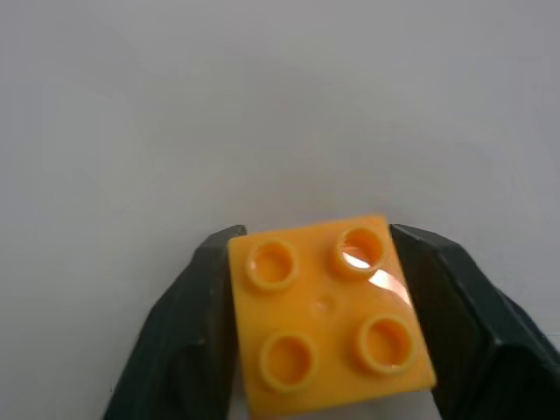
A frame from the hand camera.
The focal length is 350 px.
The estimated distance from the surface at (x=283, y=393) to the orange-yellow cube at (x=327, y=316) is 1.6 cm.
Taking depth into account, the surface at (x=301, y=310) and the surface at (x=338, y=302) are 0.7 cm apart.
The image puts the orange-yellow cube at (x=327, y=316) at a depth of 6.7 cm.
Going straight from the surface at (x=413, y=285) to the surface at (x=337, y=290) covers 2.4 cm.
From the lens, the surface at (x=413, y=285) is about 8.2 cm away.
Relative to the camera, the surface at (x=301, y=310) sits at a depth of 6.8 cm.
The direct distance between the surface at (x=383, y=362) and the surface at (x=358, y=396) works out to 0.8 cm.
